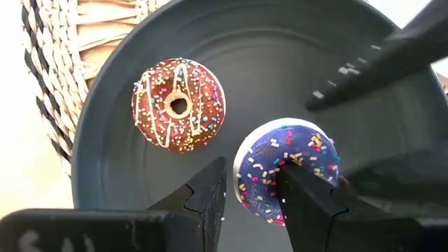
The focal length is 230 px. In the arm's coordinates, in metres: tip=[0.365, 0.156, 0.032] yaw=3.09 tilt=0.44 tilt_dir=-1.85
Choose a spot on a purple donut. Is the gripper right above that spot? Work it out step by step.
Purple donut: at (269, 155)
Going straight down, the gripper lands at: (247, 168)
Offset right in the image: about 0.006 m
Offset up in the image: about 0.006 m
Image right, in the arm's axes = (cos(yaw), sin(yaw)) = (cos(3.09), sin(3.09)) = (-0.999, 0.052)
Image up, in the arm's axes = (-sin(yaw), cos(yaw)) = (-0.052, -0.999)
Move = offset right * image right + offset up * image up = 0.006 * (-0.999, 0.052) + 0.006 * (-0.052, -0.999) = (-0.006, -0.006) m
Goal = tip + move = (0.365, 0.156) + (-0.006, -0.006) = (0.359, 0.150) m
Distance to move = sqrt((-0.006)^2 + (-0.006)^2) = 0.008 m
Lined up (within 0.02 m)? 0.008 < 0.02, so yes
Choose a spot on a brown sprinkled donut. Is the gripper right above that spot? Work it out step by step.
Brown sprinkled donut: at (178, 105)
Going straight down, the gripper lands at: (247, 168)
Offset right in the image: about -0.035 m
Offset up in the image: about 0.032 m
Image right, in the arm's axes = (cos(yaw), sin(yaw)) = (cos(3.09), sin(3.09)) = (-0.999, 0.052)
Image up, in the arm's axes = (-sin(yaw), cos(yaw)) = (-0.052, -0.999)
Move = offset right * image right + offset up * image up = -0.035 * (-0.999, 0.052) + 0.032 * (-0.052, -0.999) = (0.033, -0.034) m
Goal = tip + move = (0.365, 0.156) + (0.033, -0.034) = (0.398, 0.122) m
Distance to move = sqrt(0.033^2 + (-0.034)^2) = 0.047 m
Lined up (within 0.02 m)? 0.047 >= 0.02, so no
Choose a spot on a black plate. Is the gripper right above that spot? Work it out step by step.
Black plate: at (294, 63)
Going straight down, the gripper lands at: (247, 168)
Offset right in the image: about 0.032 m
Offset up in the image: about 0.059 m
Image right, in the arm's axes = (cos(yaw), sin(yaw)) = (cos(3.09), sin(3.09)) = (-0.999, 0.052)
Image up, in the arm's axes = (-sin(yaw), cos(yaw)) = (-0.052, -0.999)
Move = offset right * image right + offset up * image up = 0.032 * (-0.999, 0.052) + 0.059 * (-0.052, -0.999) = (-0.035, -0.057) m
Goal = tip + move = (0.365, 0.156) + (-0.035, -0.057) = (0.330, 0.099) m
Distance to move = sqrt((-0.035)^2 + (-0.057)^2) = 0.067 m
Lined up (within 0.02 m)? 0.067 >= 0.02, so no
